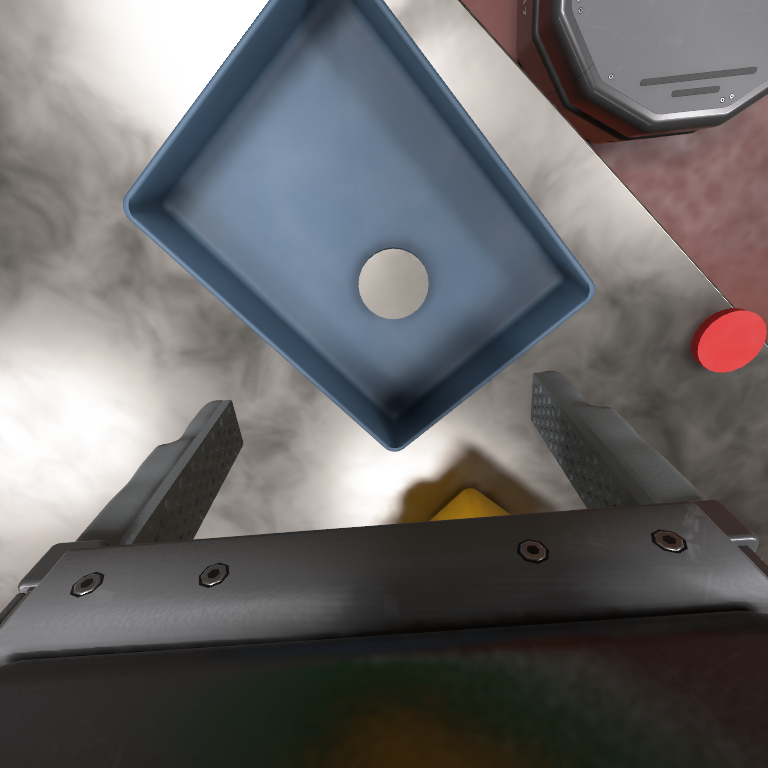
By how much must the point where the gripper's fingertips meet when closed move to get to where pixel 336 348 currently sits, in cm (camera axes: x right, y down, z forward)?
(-3.7, -3.7, 17.4)

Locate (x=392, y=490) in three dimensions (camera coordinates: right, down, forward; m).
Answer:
(0.008, 0.098, 0.400)

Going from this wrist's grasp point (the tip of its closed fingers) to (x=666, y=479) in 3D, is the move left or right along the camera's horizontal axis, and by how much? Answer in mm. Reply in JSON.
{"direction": "right", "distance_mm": 64}

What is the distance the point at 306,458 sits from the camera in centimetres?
38.6

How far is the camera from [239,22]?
0.845 ft

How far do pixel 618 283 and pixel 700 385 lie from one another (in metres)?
0.120

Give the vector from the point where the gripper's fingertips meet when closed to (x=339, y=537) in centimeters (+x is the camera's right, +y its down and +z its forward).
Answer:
(-0.7, 1.7, -9.0)

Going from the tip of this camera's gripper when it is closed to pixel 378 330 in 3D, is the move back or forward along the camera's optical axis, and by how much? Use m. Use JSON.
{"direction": "forward", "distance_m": 0.168}

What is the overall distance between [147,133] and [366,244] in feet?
0.516

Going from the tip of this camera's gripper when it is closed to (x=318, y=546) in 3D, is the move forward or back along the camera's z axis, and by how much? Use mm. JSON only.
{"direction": "back", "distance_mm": 91}

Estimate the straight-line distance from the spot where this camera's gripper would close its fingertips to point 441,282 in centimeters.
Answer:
17.9

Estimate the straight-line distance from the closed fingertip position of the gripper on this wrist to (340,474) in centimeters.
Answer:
24.4

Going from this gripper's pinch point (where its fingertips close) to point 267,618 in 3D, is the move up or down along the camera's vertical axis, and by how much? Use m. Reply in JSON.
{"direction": "down", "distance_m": 0.023}

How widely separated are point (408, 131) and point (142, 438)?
324 millimetres

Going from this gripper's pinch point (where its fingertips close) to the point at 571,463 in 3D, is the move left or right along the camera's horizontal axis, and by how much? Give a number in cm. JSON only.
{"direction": "right", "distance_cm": 5.5}

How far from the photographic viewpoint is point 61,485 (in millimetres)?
398

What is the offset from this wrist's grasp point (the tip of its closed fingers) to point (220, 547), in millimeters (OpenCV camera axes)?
(-28, 18, -89)

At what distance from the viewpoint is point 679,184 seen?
41.64 inches

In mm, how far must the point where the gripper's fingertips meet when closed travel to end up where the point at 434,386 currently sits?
190

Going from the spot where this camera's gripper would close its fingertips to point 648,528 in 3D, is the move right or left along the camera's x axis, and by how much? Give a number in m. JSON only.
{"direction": "right", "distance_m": 0.043}
